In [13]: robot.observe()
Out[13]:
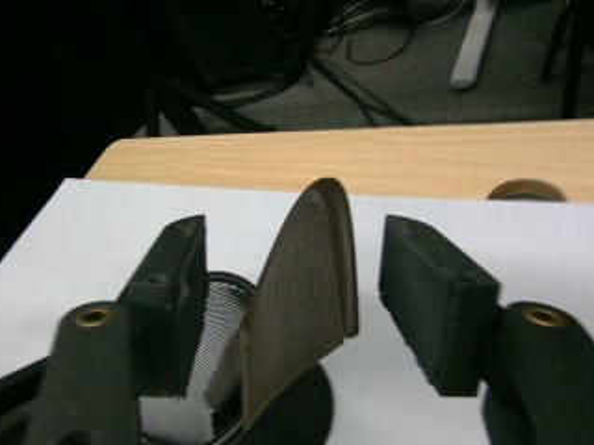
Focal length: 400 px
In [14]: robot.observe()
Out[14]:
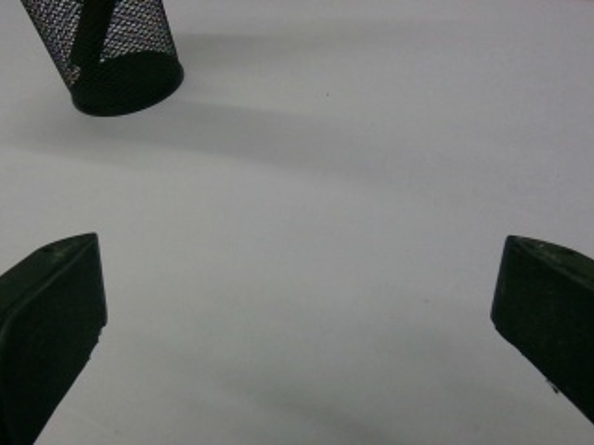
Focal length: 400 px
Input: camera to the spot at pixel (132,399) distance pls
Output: 13.6 centimetres
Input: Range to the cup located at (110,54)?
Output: 23.5 centimetres
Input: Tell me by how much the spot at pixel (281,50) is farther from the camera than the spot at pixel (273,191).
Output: 10.3 centimetres
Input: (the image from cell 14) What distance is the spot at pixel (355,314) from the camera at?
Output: 15.5 centimetres
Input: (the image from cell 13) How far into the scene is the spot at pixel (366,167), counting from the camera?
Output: 37.9 centimetres
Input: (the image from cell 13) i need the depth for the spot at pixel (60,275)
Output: 41.6 centimetres
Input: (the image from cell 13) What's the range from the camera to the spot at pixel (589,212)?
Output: 25.8 centimetres
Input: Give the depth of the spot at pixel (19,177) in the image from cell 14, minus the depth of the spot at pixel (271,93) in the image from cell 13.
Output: -142.2 centimetres
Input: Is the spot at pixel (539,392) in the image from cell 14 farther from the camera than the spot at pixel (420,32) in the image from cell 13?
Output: Nope
